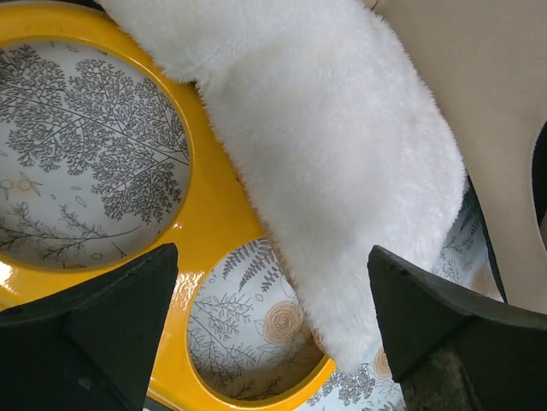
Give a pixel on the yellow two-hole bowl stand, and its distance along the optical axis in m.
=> (214, 223), 0.220 m
